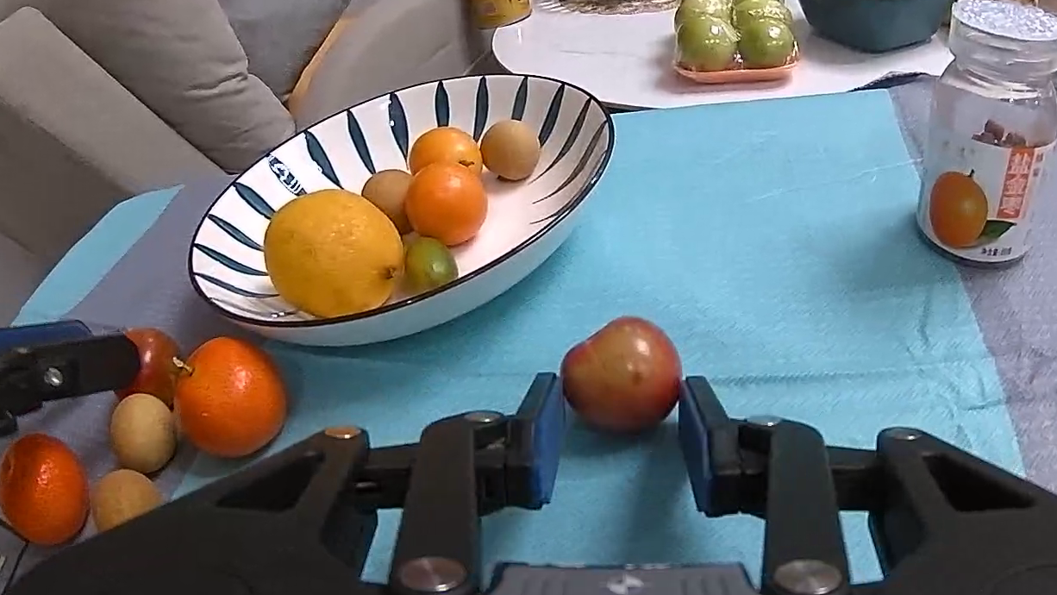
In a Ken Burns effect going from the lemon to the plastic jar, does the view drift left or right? right
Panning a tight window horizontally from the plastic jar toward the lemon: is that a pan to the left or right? left
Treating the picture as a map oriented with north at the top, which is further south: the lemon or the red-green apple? the red-green apple
